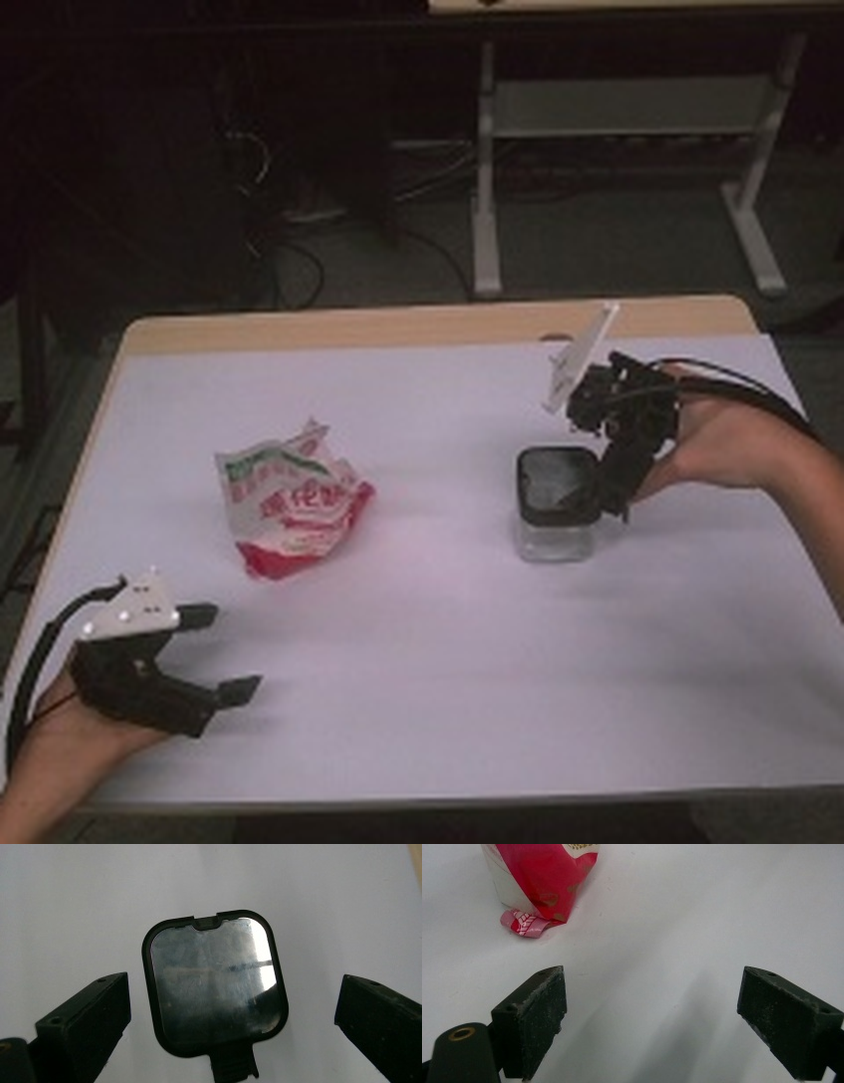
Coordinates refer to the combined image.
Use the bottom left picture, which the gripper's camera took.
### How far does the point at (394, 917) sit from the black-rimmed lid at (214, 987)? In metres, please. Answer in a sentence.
It's about 0.269 m.

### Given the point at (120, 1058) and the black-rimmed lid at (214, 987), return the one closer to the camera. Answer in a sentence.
The black-rimmed lid at (214, 987) is in front.

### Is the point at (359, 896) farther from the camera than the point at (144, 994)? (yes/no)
Yes

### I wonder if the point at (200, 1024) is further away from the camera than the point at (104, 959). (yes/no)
No

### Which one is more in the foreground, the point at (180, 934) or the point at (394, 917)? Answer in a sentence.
That's the point at (180, 934).

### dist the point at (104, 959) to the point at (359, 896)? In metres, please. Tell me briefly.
0.290 m

